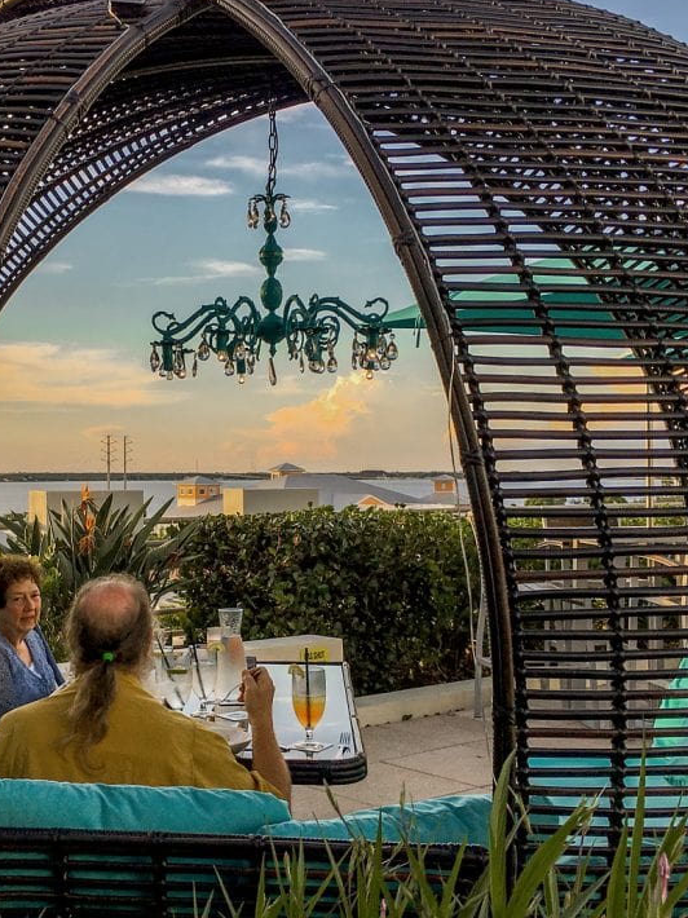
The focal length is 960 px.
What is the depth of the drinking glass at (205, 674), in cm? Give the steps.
Endpoints: (205, 643), (205, 713)
True size ≈ 23.4 cm
Size in the image = 713 - 643 = 70 px
Distance from the camera = focal length * true size / size in the image = 960 * 23.4 / 70 = 320.9 cm
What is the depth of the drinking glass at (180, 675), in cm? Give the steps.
Endpoints: (182, 647), (179, 710)
True size ≈ 21.2 cm
Size in the image = sqrt((182 - 179)^2 + (710 - 647)^2) = 63 px
Distance from the camera = focal length * true size / size in the image = 960 * 21.2 / 63 = 323.0 cm
